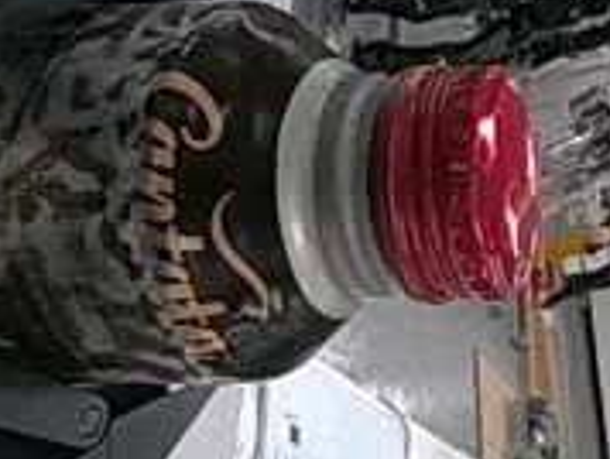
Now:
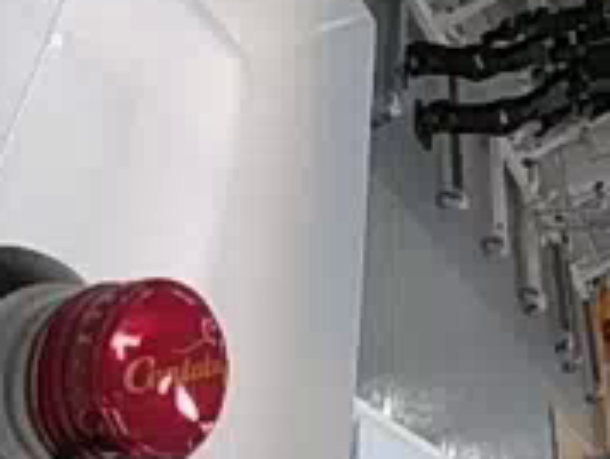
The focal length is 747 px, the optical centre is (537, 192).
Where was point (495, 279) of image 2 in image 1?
hidden
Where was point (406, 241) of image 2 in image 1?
hidden
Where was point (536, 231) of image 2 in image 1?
hidden
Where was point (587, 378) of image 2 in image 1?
[514, 325]
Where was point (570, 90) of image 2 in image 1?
[511, 39]
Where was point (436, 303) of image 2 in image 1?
hidden
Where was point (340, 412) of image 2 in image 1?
hidden
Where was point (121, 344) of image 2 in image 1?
hidden
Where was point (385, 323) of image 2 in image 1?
hidden
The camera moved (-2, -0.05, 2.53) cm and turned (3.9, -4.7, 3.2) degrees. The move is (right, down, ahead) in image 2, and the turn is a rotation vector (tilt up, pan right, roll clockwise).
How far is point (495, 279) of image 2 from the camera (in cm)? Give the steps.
Same point in image 1: hidden, so can't triangulate
Estimated depth ≈ 387.1 cm
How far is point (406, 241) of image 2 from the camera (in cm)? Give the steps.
Same point in image 1: hidden, so can't triangulate
Estimated depth ≈ 294.9 cm
